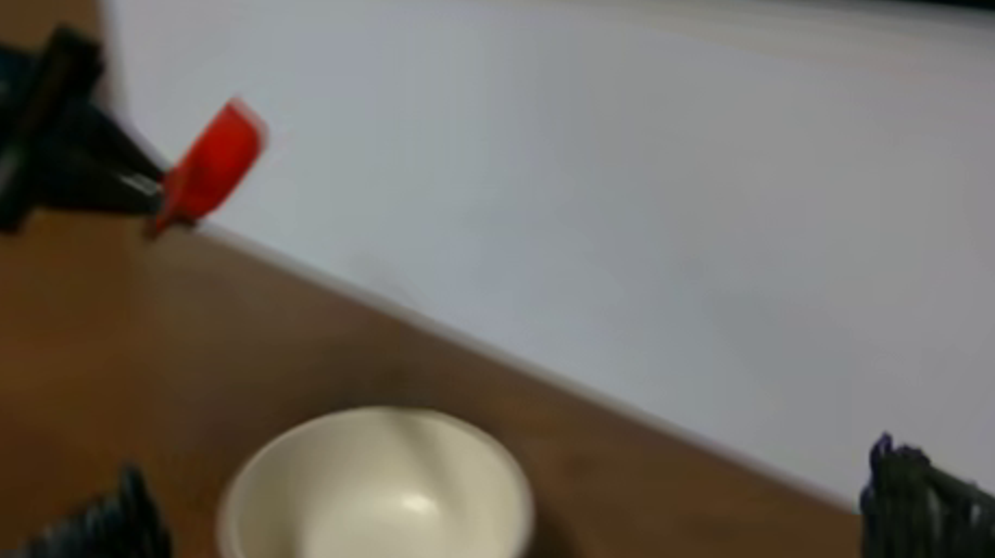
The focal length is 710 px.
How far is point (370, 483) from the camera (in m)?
0.468
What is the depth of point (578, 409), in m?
0.656
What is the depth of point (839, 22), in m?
0.480
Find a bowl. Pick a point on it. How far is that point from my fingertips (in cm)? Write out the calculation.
Where the fingertips would meet: at (496, 535), depth: about 9.5 cm
Bowl: at (376, 515), depth: about 46.1 cm
Forward = object depth - fingertip depth = 46.1 - 9.5 = 36.6 cm
Right of the fingertips: about -7.9 cm
Down from the fingertips: about 12.2 cm
Distance = sqrt(forward^2 + right^2 + down^2) = sqrt(36.6^2 + (-7.9)^2 + 12.2^2) = 39.4 cm
